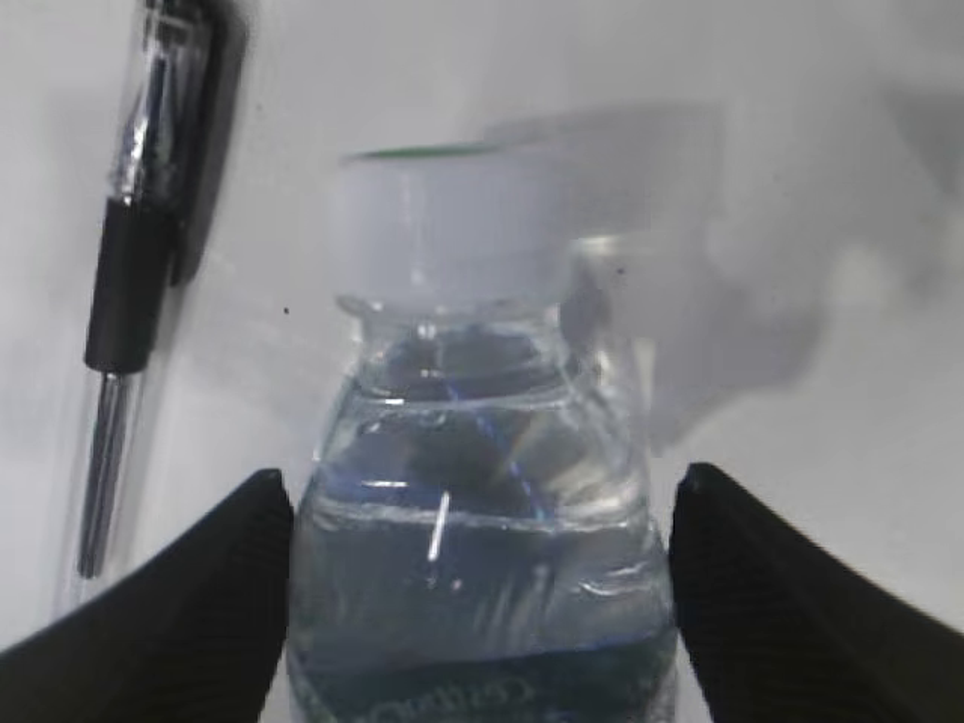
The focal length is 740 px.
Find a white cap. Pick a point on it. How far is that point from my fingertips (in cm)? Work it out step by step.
Where the fingertips would meet: at (477, 488), depth ≈ 12.1 cm
White cap: at (460, 226), depth ≈ 12.9 cm
Ahead = object depth - fingertip depth = 12.9 - 12.1 = 0.8 cm
Right of the fingertips ≈ -0.3 cm
Down from the fingertips ≈ -4.4 cm
Total distance = √(ahead² + right² + down²) = √(0.8² + (-0.3)² + (-4.4)²) = 4.5 cm
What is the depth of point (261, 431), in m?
0.141
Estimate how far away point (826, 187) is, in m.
0.127
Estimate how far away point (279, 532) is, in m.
0.108
